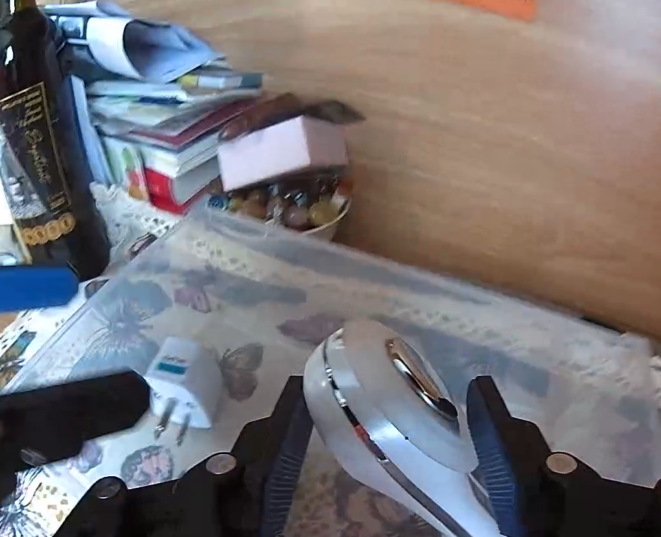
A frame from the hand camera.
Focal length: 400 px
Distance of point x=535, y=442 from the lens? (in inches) 3 in
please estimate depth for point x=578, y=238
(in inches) 10 in
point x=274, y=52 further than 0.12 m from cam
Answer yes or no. yes
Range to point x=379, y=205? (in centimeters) 32 cm
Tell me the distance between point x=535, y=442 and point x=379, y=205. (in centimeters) 26 cm
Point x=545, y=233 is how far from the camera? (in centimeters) 27 cm
